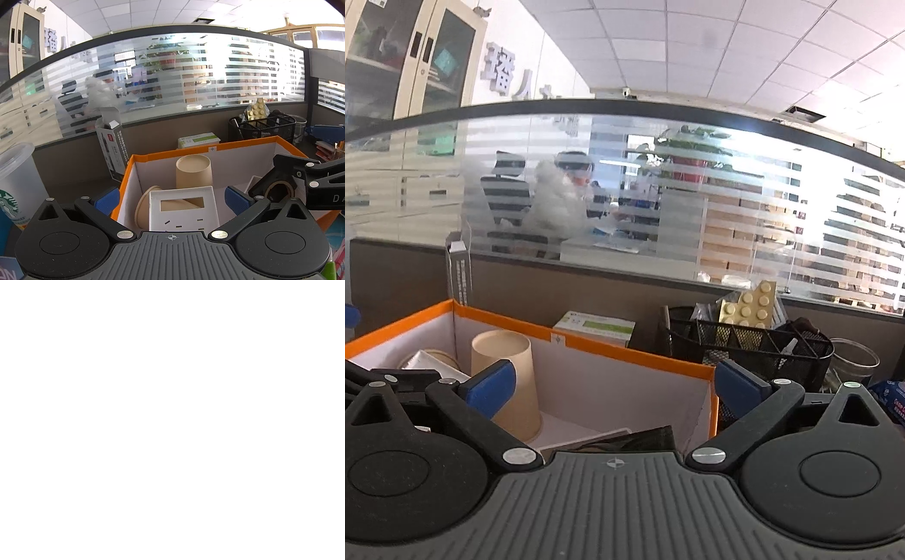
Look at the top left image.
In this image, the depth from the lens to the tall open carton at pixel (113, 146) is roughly 0.310 m.
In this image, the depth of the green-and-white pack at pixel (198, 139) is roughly 0.381 m.
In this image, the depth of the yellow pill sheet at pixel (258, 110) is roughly 0.398 m.
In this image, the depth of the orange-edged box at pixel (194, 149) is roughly 0.269 m.
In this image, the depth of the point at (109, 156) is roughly 0.340 m.
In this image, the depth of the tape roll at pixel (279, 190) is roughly 0.205 m.
